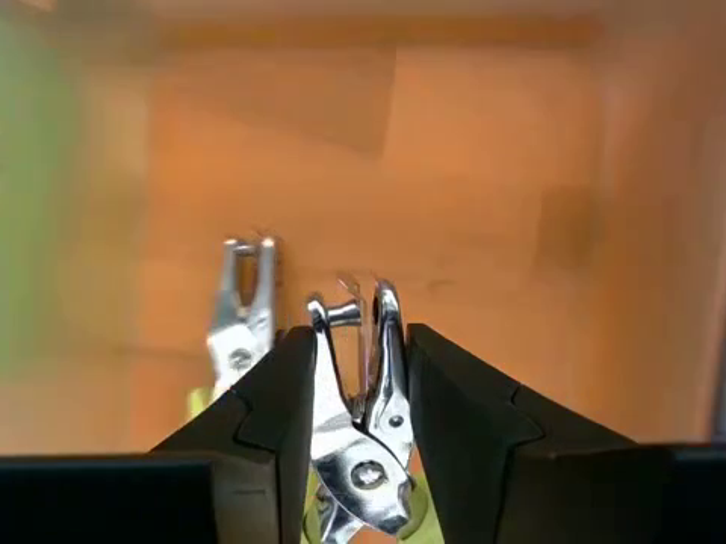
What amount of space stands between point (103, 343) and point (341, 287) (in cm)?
10.1

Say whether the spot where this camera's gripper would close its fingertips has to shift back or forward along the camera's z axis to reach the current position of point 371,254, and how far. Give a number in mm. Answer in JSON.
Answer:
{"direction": "forward", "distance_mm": 63}

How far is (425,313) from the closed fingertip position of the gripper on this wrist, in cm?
6.4

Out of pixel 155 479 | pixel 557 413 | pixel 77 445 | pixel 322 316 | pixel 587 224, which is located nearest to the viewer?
pixel 155 479

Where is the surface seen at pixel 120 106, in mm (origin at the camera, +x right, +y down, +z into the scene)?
(-94, -64, 183)

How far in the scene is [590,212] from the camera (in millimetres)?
162

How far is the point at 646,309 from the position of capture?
0.145 metres

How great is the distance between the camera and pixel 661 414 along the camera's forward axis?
0.469 feet

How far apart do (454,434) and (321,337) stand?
0.128 feet

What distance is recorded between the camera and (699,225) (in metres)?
0.136

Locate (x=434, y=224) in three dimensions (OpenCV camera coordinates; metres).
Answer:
(0.024, -0.016, 0.169)

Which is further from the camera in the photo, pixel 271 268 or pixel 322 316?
pixel 271 268

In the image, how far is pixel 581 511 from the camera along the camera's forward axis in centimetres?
5.1

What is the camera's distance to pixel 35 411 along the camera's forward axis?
195 millimetres

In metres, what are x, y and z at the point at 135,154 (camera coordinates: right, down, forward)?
(-0.088, -0.045, 0.185)

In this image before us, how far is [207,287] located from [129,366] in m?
0.049

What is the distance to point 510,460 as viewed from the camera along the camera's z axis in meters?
0.065

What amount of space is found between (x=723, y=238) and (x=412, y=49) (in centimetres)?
10.4

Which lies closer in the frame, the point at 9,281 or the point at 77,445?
the point at 9,281

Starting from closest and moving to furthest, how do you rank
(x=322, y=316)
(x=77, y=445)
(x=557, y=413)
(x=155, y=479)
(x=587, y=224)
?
(x=155, y=479) < (x=557, y=413) < (x=322, y=316) < (x=587, y=224) < (x=77, y=445)

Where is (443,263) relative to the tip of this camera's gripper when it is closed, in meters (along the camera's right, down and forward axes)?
(0.025, -0.021, 0.060)

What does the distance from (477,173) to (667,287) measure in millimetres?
64

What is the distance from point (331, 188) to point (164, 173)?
0.066 m

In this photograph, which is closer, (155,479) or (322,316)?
(155,479)

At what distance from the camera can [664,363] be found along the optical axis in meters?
0.142

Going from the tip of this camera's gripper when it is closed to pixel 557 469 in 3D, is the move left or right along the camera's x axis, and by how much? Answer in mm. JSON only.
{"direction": "right", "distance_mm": 20}

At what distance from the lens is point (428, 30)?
15.9 centimetres
